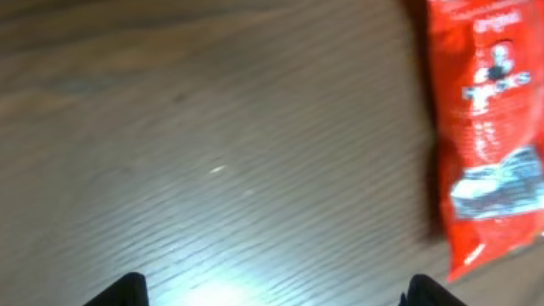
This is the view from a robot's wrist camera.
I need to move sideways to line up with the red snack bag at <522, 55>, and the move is 4.2 in to the right.
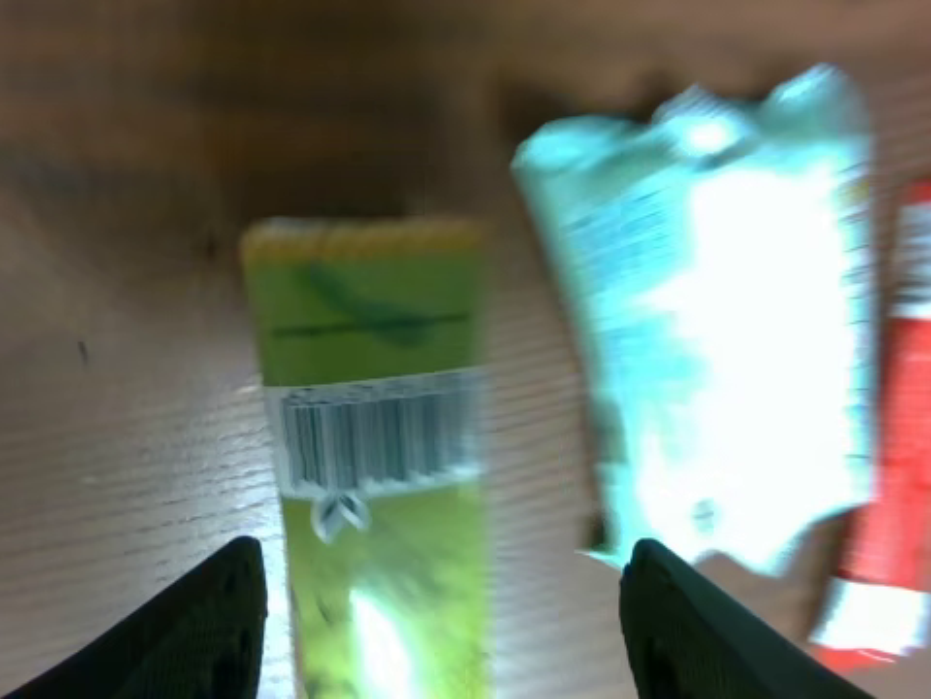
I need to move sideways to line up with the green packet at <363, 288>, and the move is 0.4 in to the left.
